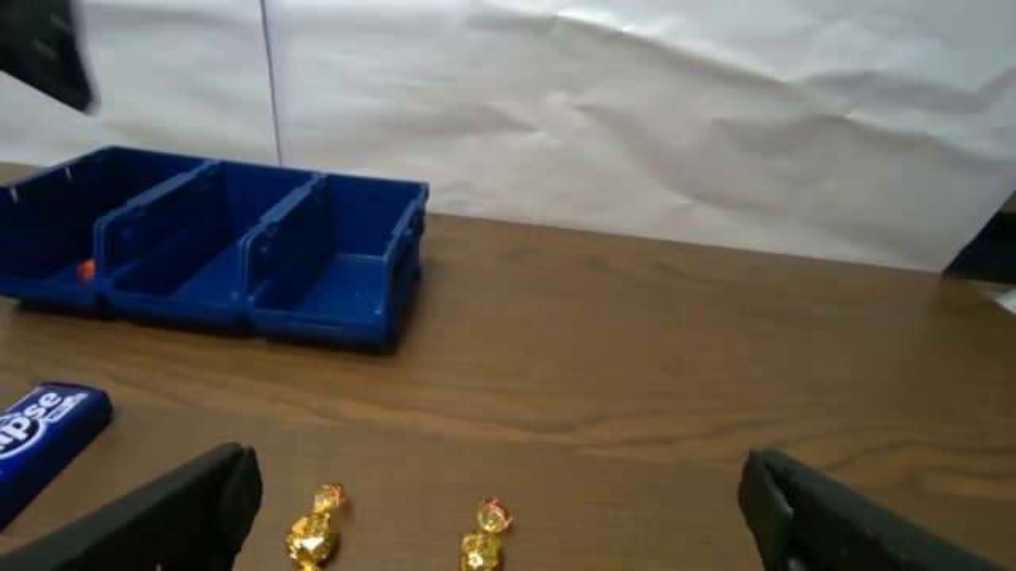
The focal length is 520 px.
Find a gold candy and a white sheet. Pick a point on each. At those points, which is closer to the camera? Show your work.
Gold candy: at (311, 538), depth ≈ 24.5 cm
White sheet: at (778, 126), depth ≈ 55.1 cm
Depths: 24.5 < 55.1
Answer: gold candy
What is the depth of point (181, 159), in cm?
47.1
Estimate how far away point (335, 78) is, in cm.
54.9
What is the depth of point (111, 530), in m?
0.062
